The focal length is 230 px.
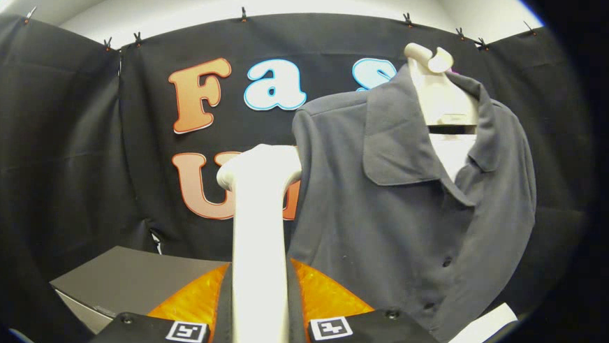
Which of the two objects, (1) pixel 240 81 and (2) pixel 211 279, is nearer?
(2) pixel 211 279

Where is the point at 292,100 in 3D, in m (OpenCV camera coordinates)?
(-0.038, -0.327, 0.888)

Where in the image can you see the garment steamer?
(259, 239)

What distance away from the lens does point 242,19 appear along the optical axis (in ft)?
2.717

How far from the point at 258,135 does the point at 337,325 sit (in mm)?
895

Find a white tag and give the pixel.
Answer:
(481,328)

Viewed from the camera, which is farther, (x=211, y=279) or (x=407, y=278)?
(x=407, y=278)

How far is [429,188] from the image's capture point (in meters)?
0.254

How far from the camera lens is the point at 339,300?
9.2cm

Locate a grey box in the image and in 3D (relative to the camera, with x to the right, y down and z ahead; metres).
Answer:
(136, 280), at (-0.386, 0.310, 0.379)

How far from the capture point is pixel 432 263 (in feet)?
0.859

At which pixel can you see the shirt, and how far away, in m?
(408, 203), 0.259 m

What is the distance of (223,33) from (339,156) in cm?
99.8

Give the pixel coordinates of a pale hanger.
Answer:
[439,95]

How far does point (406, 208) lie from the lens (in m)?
0.259

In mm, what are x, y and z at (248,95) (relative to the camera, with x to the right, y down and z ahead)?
(-219, -363, 878)

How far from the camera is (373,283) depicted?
0.259 meters

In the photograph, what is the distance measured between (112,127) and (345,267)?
1148 mm

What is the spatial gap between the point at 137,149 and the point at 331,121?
3.332 ft

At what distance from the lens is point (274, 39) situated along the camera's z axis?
85.0cm

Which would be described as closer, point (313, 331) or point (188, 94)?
point (313, 331)

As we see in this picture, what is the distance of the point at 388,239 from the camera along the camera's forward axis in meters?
0.261
